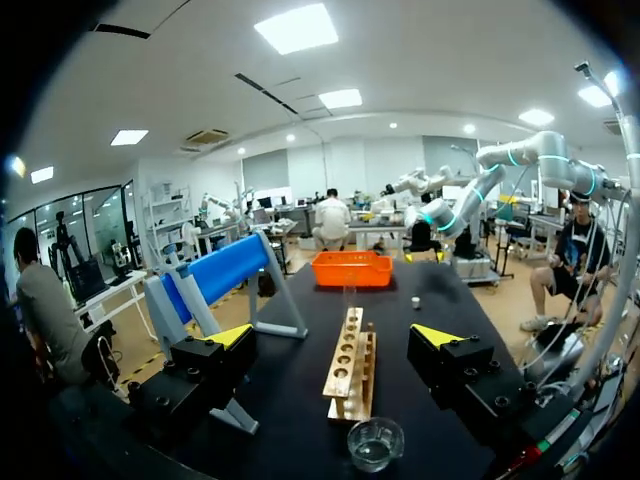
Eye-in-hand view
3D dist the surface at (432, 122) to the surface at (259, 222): 395.2 cm.
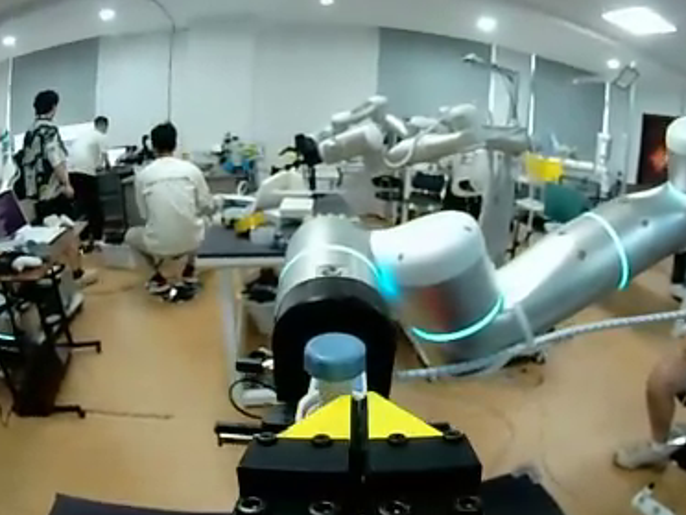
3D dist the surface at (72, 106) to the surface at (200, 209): 347.0 cm.
